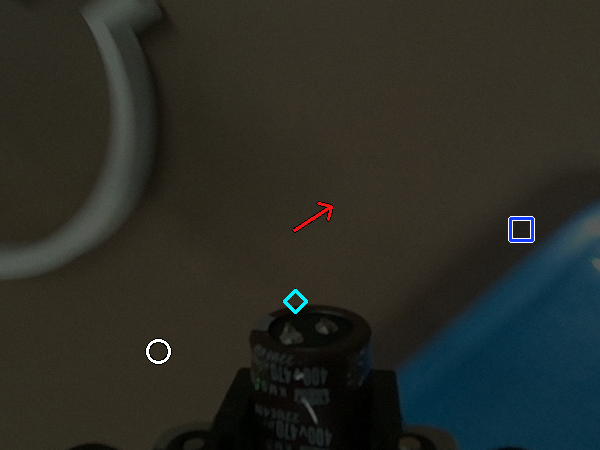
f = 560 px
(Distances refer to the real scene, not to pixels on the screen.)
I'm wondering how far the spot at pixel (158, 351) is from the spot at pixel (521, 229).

~20.3 cm

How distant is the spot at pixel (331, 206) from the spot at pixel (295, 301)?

~5.4 cm

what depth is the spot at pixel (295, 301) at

~29.4 cm

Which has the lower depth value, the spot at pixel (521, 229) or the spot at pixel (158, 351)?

the spot at pixel (521, 229)

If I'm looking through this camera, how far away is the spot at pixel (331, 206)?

~28.0 cm

